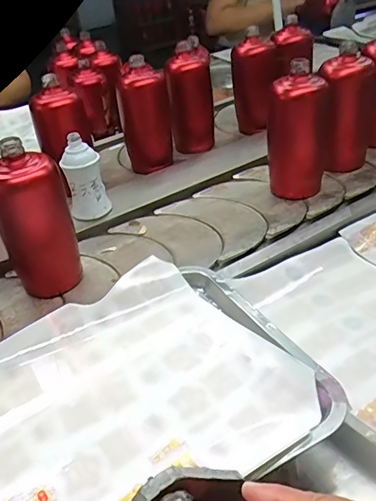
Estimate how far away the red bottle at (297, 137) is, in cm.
71.4
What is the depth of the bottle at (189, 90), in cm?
92.1
